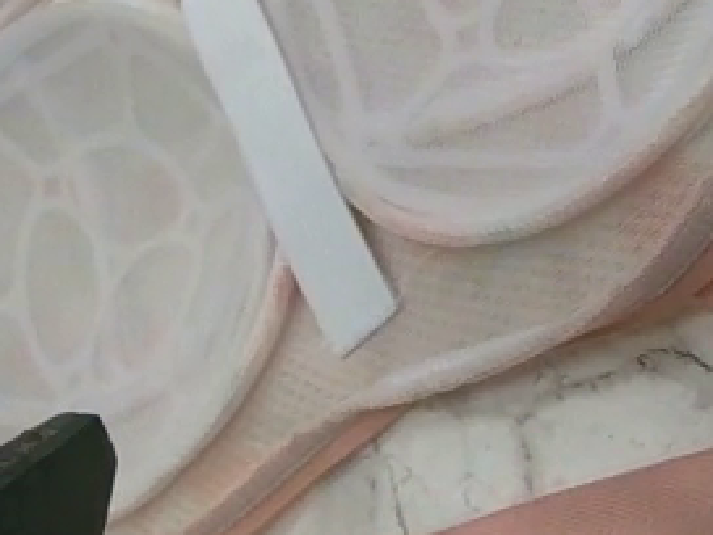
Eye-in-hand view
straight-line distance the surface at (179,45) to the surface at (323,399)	9.8 centimetres
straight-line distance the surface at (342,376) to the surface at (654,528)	8.5 centimetres
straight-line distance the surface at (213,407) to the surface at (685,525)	12.0 centimetres
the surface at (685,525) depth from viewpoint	20.2 centimetres
